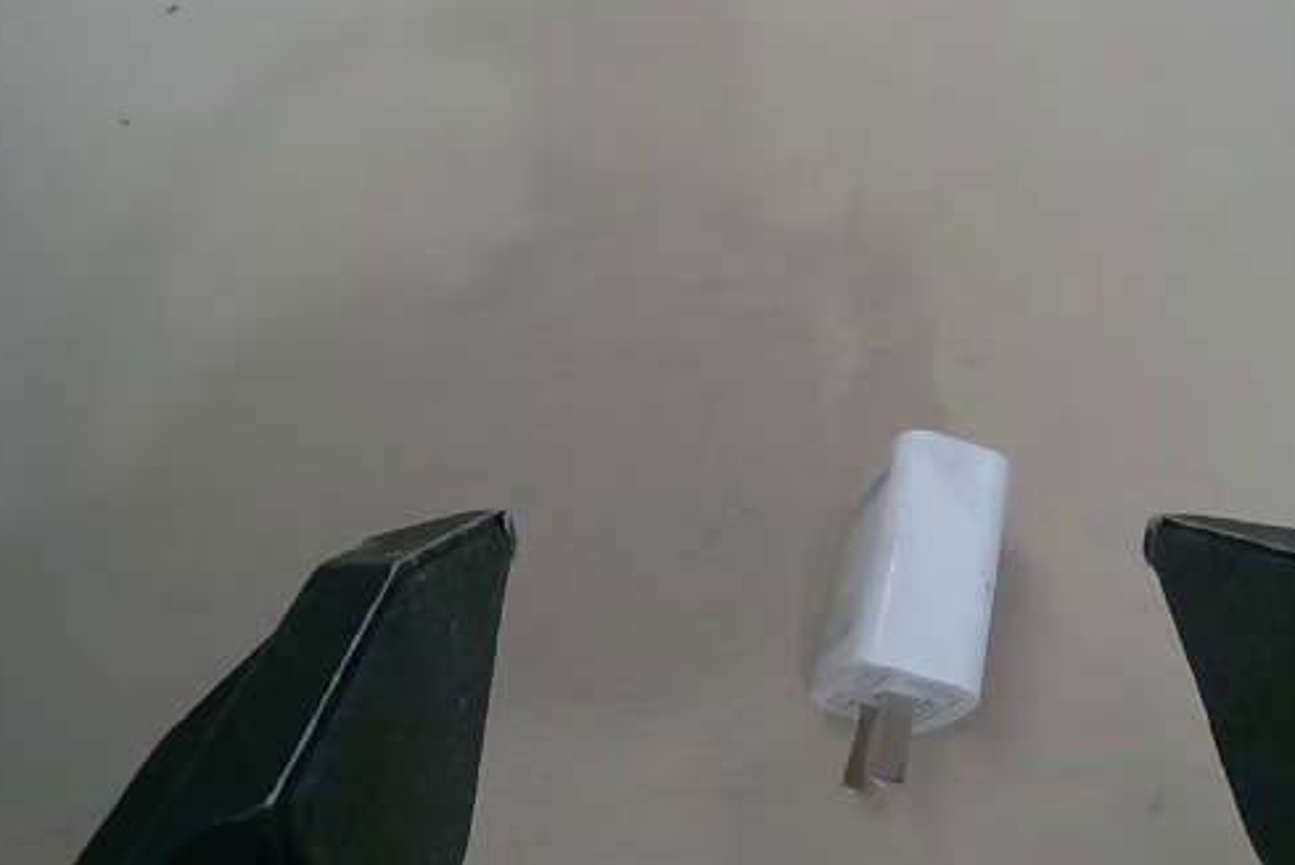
A ruler laid along the charger near (913, 580) would read about 6 cm.
The charger near (913, 580) has a width of 3 cm.
